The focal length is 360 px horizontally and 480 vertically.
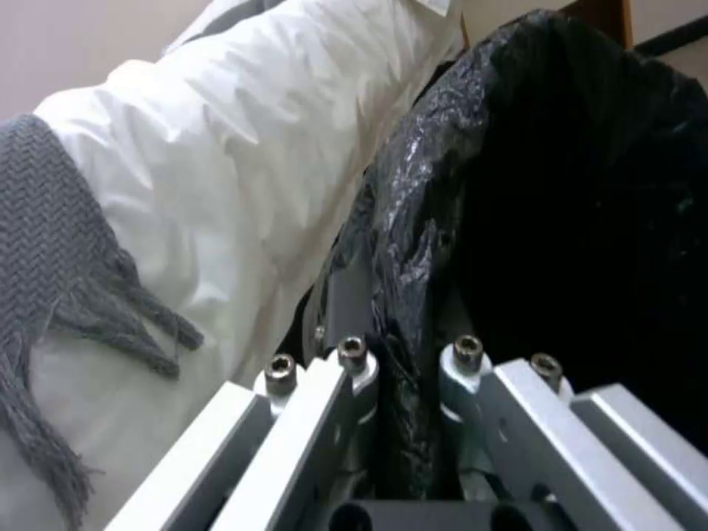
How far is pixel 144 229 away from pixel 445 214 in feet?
0.969

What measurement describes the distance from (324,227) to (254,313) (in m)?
0.145

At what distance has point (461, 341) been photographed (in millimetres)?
93

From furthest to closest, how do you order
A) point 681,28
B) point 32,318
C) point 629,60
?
1. point 681,28
2. point 32,318
3. point 629,60

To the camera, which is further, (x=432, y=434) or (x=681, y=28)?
(x=681, y=28)

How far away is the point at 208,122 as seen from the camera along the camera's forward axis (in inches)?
14.65

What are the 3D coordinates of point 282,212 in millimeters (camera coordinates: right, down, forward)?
(-83, -46, 427)

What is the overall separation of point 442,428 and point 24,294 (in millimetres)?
293

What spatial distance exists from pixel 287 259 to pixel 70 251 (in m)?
0.216

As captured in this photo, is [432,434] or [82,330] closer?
[432,434]

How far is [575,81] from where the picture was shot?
0.151 m

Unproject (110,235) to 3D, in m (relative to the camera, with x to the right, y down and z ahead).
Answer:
(-0.199, -0.017, 0.292)

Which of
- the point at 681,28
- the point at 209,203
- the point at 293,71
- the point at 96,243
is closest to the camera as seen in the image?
the point at 96,243

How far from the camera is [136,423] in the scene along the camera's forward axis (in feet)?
0.928

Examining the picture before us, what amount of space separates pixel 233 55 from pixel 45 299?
28.7 cm

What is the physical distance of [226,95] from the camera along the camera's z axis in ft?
1.310

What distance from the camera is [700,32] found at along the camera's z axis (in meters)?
1.089

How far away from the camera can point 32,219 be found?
25.8cm

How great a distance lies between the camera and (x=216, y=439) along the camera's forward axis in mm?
72

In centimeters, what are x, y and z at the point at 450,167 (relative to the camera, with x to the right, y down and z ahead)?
(3.0, -2.2, 11.1)

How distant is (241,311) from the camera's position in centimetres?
37.2

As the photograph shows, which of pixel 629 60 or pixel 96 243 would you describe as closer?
pixel 629 60

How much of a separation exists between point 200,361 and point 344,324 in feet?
0.900
